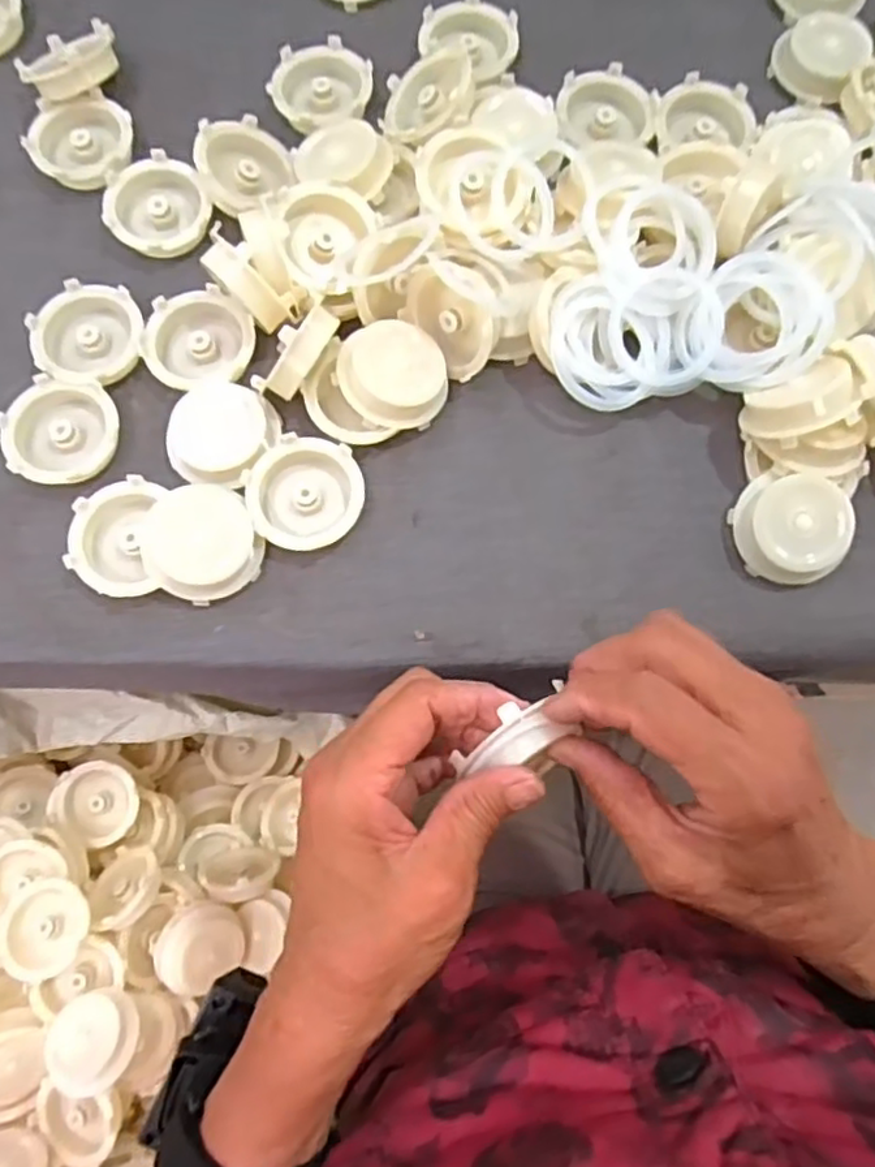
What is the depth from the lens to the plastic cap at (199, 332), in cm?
41.6
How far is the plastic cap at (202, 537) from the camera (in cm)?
38.2
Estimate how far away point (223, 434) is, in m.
0.393
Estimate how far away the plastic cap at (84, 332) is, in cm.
41.8
